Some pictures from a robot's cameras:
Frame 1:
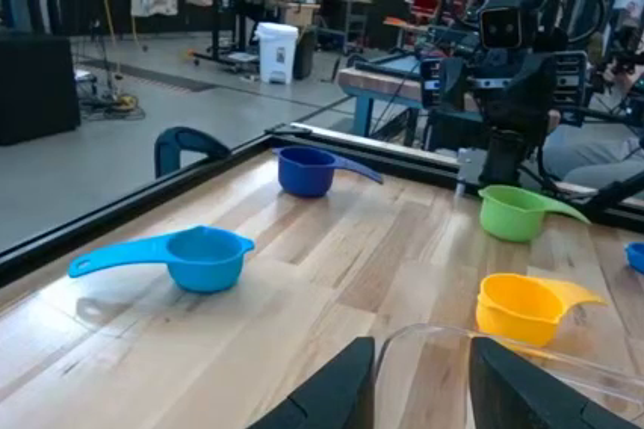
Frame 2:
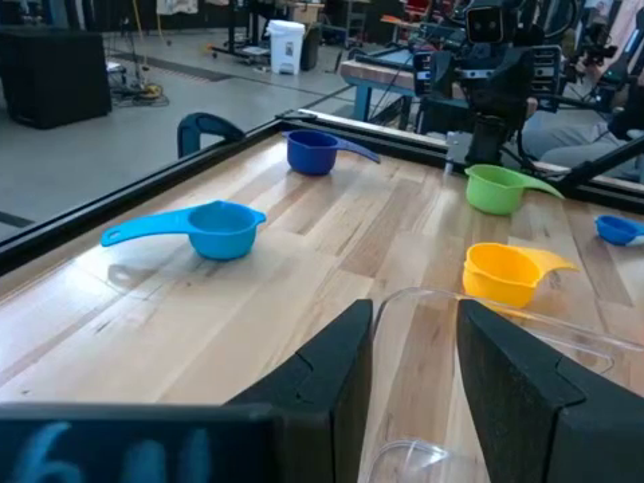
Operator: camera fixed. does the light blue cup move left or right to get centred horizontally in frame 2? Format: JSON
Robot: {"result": "right"}
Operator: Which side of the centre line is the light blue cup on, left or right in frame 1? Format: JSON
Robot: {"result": "left"}
